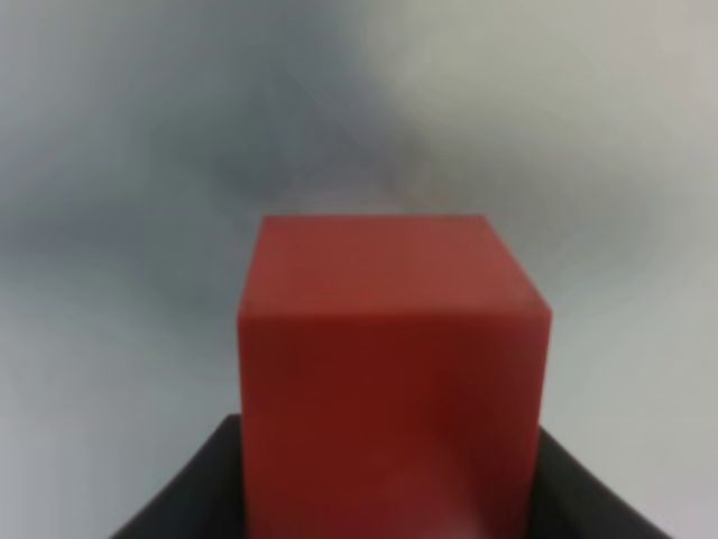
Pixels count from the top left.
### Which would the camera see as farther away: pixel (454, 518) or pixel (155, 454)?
Pixel (155, 454)

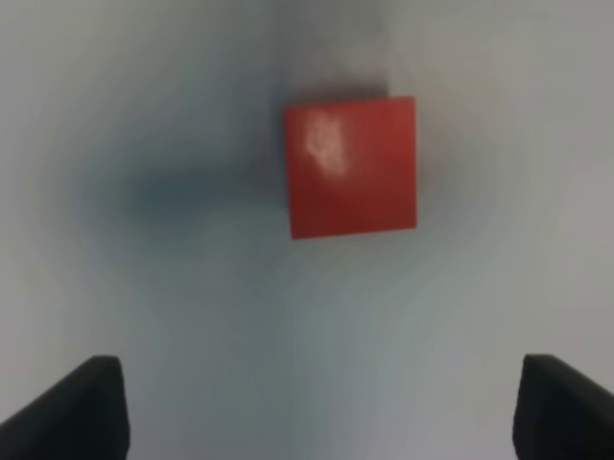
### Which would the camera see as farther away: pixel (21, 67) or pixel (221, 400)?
Pixel (221, 400)

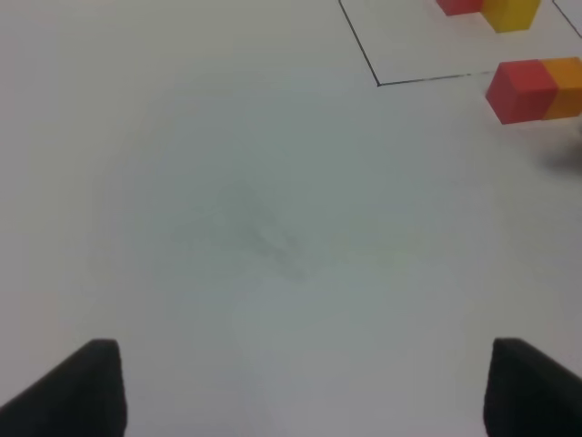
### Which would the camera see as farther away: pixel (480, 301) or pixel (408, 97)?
Pixel (408, 97)

